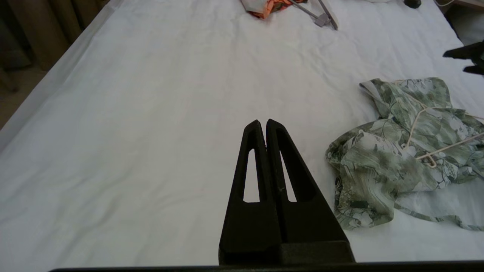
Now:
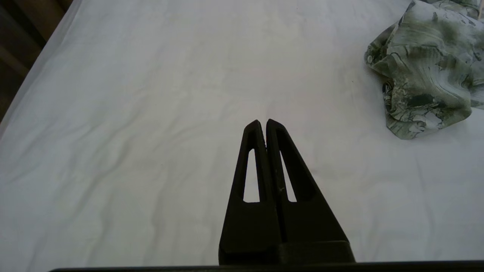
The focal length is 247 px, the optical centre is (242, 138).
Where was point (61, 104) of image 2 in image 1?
[54, 150]
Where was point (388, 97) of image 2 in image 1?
[338, 193]
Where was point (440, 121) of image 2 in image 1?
[371, 221]
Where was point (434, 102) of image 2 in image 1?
[368, 208]
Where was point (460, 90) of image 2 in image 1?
[388, 199]
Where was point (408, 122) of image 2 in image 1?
[349, 217]
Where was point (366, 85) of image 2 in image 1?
[323, 176]
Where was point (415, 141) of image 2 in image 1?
[352, 232]
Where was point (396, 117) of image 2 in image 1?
[341, 211]
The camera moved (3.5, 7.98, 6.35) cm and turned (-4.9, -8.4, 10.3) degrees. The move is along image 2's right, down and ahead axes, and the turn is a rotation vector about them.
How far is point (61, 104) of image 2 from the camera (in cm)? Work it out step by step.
In image 1: (54, 150)
Lens distortion: small
With the camera's turn undone = (54, 150) rotated by (4.9, 8.4, -10.3) degrees = (109, 156)
Shift in y = 156 - 104 = 52 px
Pixels from centre = 156 - 138 = 18 px
Depth = (focal length · move down - pixels from centre · move ahead) / shift = (247 · 7.98 - 18 · 6.35) / 52 = (1971.06 - 114.3) / 52 = 1856.76 / 52 = 35.7 cm
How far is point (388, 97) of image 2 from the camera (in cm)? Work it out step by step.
In image 1: (338, 193)
Lens distortion: small
With the camera's turn undone = (338, 193) rotated by (4.9, 8.4, -10.3) degrees = (388, 152)
Shift in y = 152 - 97 = 55 px
Pixels from centre = 152 - 138 = 14 px
Depth = (focal length · move down - pixels from centre · move ahead) / shift = (247 · 7.98 - 14 · 6.35) / 55 = (1971.06 - 88.9) / 55 = 1882.16 / 55 = 34.2 cm
